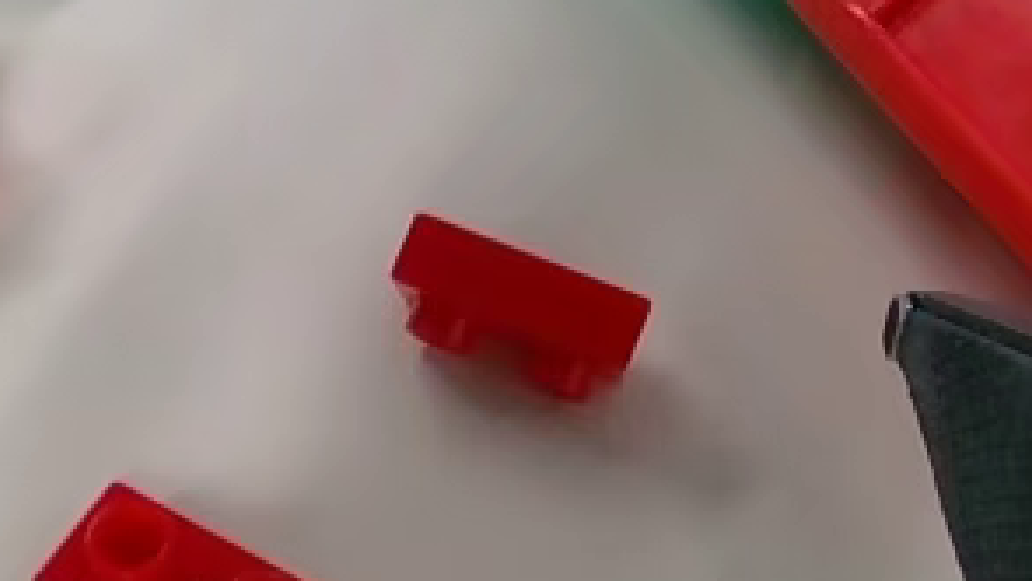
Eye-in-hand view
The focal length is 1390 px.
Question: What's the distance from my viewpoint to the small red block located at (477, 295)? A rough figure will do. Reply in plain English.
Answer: The estimated depth of the small red block located at (477, 295) from the camera is 17 centimeters.

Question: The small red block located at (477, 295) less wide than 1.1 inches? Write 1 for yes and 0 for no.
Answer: 1

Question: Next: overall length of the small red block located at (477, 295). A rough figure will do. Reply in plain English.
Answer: The true length of the small red block located at (477, 295), not its pixel size, is 3 centimeters.

